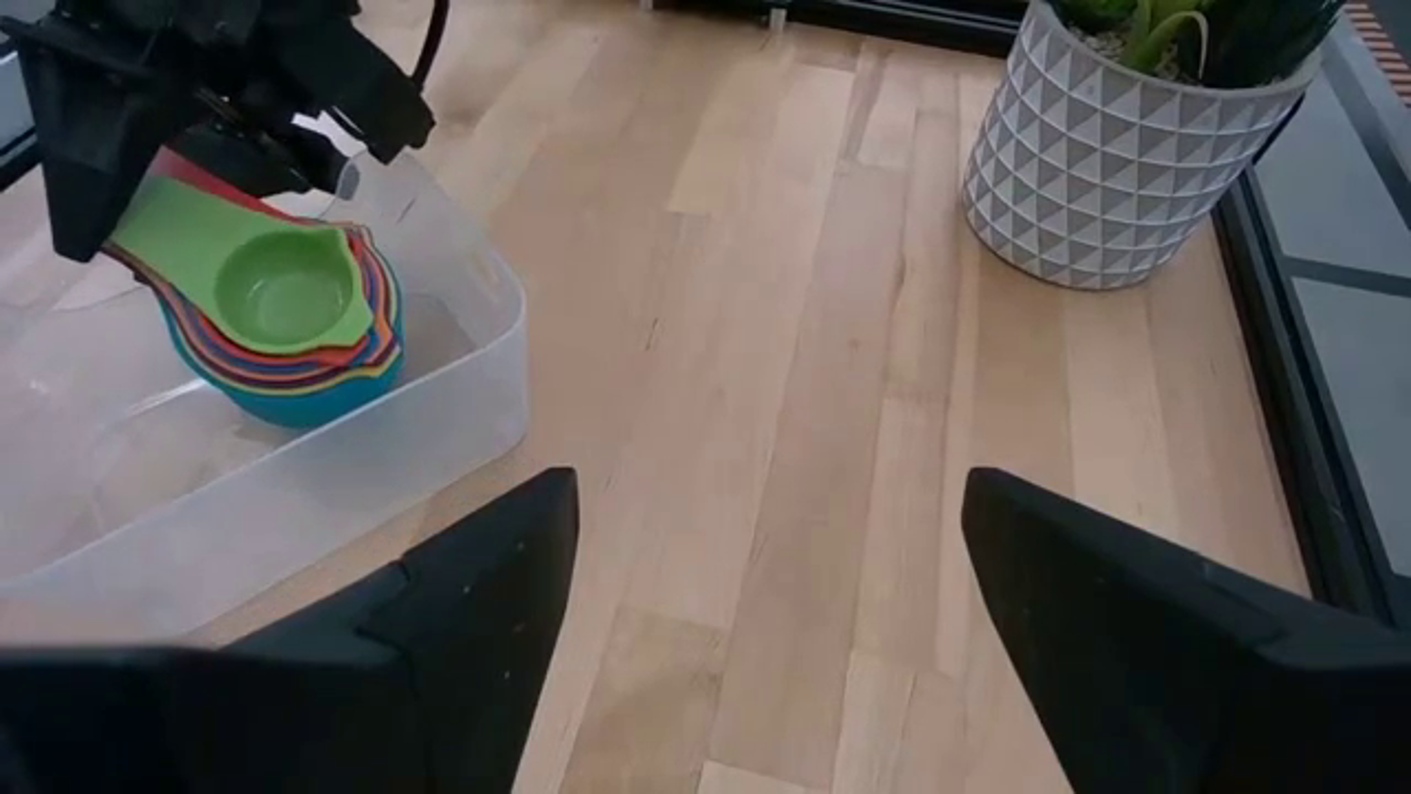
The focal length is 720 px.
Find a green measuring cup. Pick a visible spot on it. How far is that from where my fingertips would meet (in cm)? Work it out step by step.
Where the fingertips would meet: at (772, 515), depth ≈ 10.9 cm
Green measuring cup: at (267, 272), depth ≈ 28.8 cm
Ahead = object depth − fingertip depth = 28.8 − 10.9 = 17.9 cm
Right of the fingertips ≈ -18.8 cm
Down from the fingertips ≈ -6.8 cm
Straight-line distance = √(ahead² + right² + down²) = √(17.9² + (-18.8)² + (-6.8)²) = 26.8 cm
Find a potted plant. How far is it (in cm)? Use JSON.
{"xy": [1154, 87], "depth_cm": 31.3}
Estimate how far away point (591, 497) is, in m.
0.32
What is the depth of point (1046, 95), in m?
0.35
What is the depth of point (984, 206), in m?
0.42
